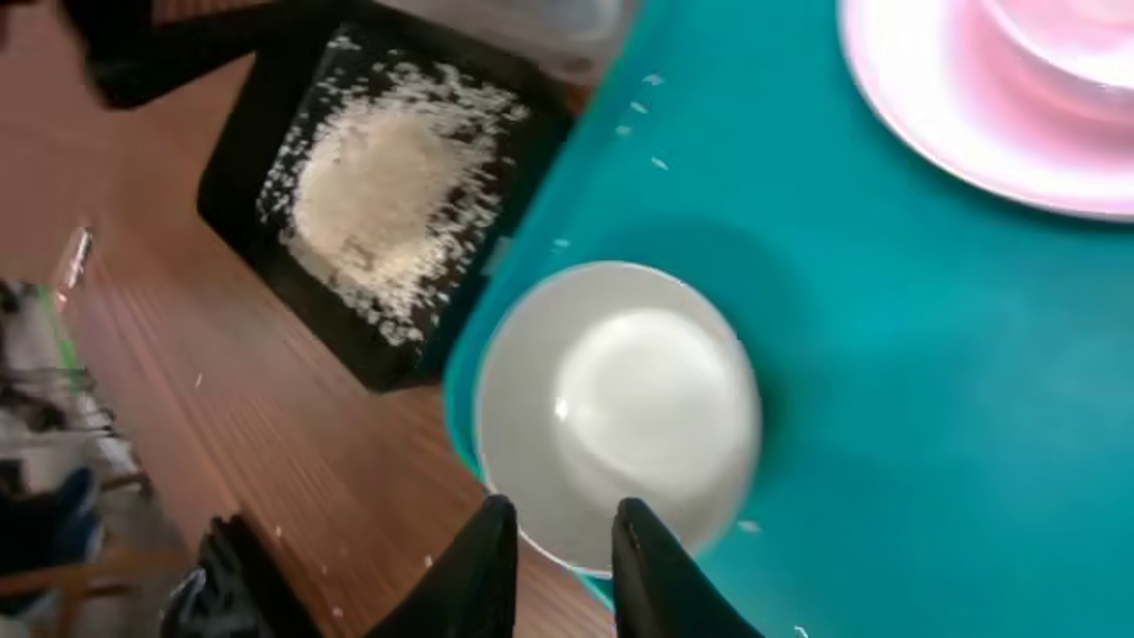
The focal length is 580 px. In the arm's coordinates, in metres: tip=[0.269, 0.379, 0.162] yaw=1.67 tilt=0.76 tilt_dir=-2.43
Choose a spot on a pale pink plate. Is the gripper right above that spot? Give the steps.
Pale pink plate: pixel (943, 80)
Spot straight below the gripper: (743, 466)
Offset right in the picture ≈ 0.079 m
Offset up in the picture ≈ 0.143 m
Picture right, in the arm's axes = (cos(yaw), sin(yaw)) = (cos(1.67), sin(1.67)) = (-0.099, 0.995)
Picture up, in the arm's axes = (-sin(yaw), cos(yaw)) = (-0.995, -0.099)
Move = offset right × picture right + offset up × picture up = 0.079 × (-0.099, 0.995) + 0.143 × (-0.995, -0.099) = (-0.150, 0.064) m
Target = tip + move = (0.269, 0.379) + (-0.150, 0.064) = (0.119, 0.443) m
Length of the move = √((-0.150)² + 0.064²) = 0.163 m
Lined up (within 0.02 m)? 0.163 ≥ 0.02, so no
